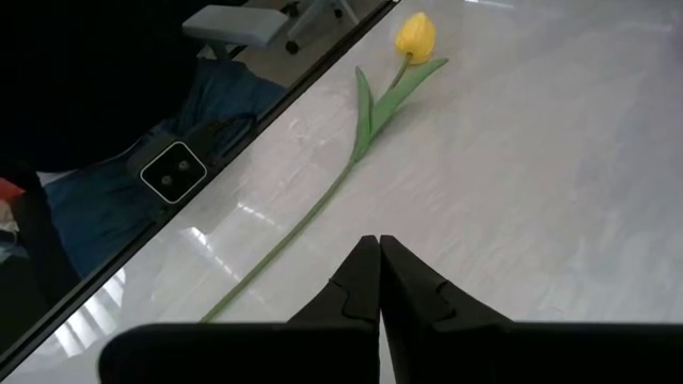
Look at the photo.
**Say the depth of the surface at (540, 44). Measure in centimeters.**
Roughly 33.3 centimeters.

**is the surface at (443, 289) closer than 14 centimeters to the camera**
yes

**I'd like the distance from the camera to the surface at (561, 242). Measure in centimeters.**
22.1 centimeters.

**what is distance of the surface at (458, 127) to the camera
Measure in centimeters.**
29.5 centimeters.

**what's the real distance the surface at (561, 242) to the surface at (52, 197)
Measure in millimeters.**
Around 737 millimeters.

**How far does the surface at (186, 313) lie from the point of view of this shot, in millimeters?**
I'd estimate 249 millimeters.

